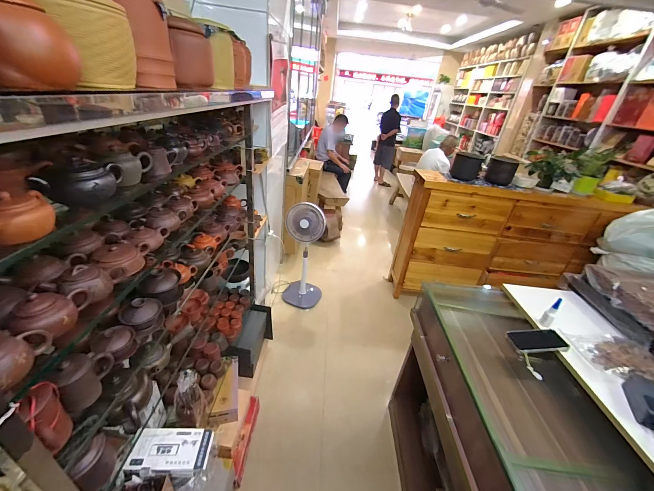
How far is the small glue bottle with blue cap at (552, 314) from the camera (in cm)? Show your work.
Opposite edges: (561, 298), (541, 327)
Actual size: about 12.1 cm
Apparent size = sqrt((561 - 541)^2 + (327 - 298)^2) = 35 px
Focal length: about 280 px
Depth = focal length * actual size / apparent size = 280 * 12.1 / 35 = 96.8 cm
